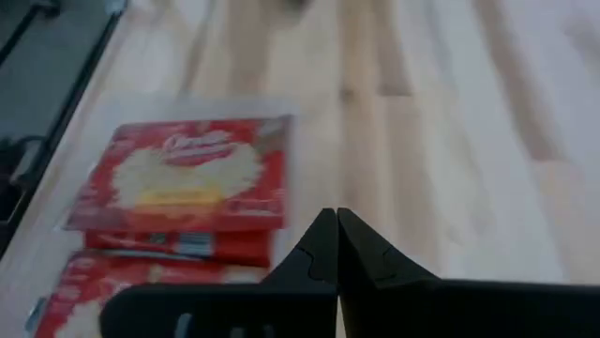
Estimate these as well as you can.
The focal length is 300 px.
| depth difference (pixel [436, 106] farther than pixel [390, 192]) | 46 mm |
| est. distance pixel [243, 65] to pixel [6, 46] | 346 mm |
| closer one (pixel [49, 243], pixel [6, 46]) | pixel [49, 243] |
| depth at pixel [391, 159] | 309 mm |
